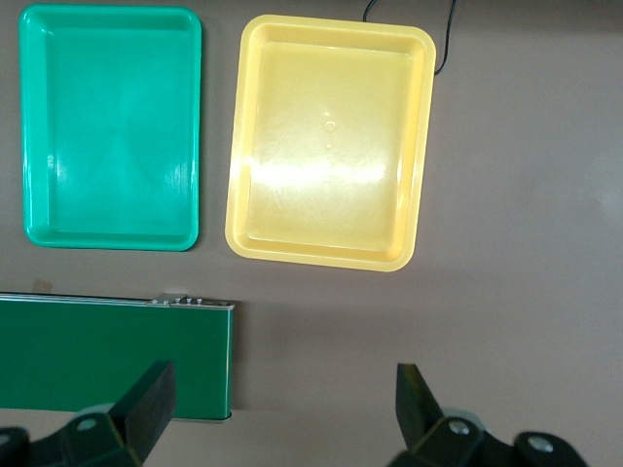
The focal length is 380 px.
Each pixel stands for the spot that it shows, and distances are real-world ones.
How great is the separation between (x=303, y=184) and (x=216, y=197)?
12.8 cm

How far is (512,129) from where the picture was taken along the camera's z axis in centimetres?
53.6

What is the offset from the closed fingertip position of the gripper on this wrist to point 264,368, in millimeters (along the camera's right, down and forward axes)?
(-64, 141, 403)

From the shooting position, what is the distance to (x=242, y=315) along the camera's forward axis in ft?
1.845

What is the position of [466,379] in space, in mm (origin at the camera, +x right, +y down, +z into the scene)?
(230, 218, 563)

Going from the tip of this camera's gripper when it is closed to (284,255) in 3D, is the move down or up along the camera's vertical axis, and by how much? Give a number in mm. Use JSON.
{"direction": "up", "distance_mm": 31}

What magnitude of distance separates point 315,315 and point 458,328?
214mm

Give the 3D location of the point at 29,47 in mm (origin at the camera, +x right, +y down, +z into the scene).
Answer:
(-400, -265, 527)

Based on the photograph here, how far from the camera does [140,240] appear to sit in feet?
1.777

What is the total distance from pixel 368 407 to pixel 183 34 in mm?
613

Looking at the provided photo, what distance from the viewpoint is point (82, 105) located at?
0.546 m

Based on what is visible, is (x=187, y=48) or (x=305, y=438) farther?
(x=305, y=438)

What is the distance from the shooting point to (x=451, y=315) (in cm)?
55.7

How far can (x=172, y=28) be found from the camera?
53.3 cm

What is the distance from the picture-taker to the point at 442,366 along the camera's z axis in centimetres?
56.2

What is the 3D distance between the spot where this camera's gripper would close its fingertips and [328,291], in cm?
39.6

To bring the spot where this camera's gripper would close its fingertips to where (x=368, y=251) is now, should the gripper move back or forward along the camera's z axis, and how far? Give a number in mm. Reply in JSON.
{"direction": "forward", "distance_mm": 386}

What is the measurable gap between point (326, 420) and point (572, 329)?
0.393 meters

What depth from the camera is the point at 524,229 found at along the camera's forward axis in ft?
1.791

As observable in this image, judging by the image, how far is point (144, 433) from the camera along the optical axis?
0.401 feet

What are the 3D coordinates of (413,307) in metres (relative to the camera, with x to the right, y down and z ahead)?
(0.147, 0.108, 0.557)

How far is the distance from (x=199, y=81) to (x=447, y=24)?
14.09 inches

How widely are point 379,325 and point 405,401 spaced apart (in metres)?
0.439
